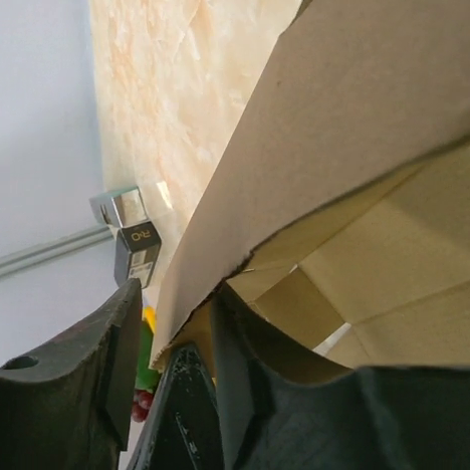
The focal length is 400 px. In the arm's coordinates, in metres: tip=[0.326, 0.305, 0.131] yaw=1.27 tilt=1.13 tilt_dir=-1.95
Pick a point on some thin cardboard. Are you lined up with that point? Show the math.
Thin cardboard: at (424, 253)
Where the gripper would land if lowered vertically: (382, 208)
Gap right in the image ≈ 0.025 m
Gap up in the image ≈ -0.008 m
Image right, in the arm's axes = (cos(yaw), sin(yaw)) = (cos(1.27), sin(1.27)) = (0.296, 0.955)
Image up, in the arm's axes = (-sin(yaw), cos(yaw)) = (-0.955, 0.296)
Move = gap right * image right + gap up * image up = 0.025 * (0.296, 0.955) + (-0.008) * (-0.955, 0.296) = (0.015, 0.022) m
Target = tip + move = (0.326, 0.305) + (0.015, 0.022) = (0.341, 0.327) m
Length of the move = sqrt(0.015^2 + 0.022^2) = 0.027 m
Lined up (within 0.02 m)? 0.027 >= 0.02, so no
